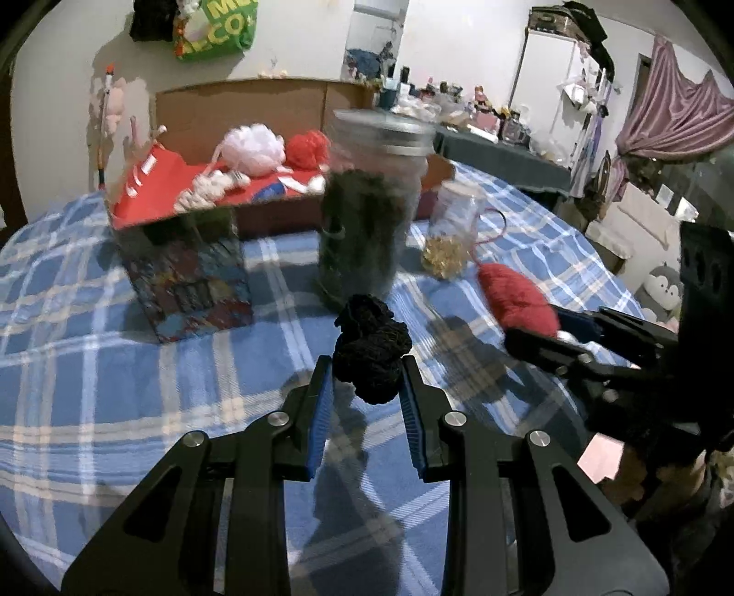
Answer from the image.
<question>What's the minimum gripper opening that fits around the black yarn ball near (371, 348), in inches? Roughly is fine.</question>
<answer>The width across the black yarn ball near (371, 348) works out to 1 in.</answer>
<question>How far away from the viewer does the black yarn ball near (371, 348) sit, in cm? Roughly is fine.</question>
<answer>From the viewpoint of this photo, the black yarn ball near (371, 348) is 11 cm away.</answer>
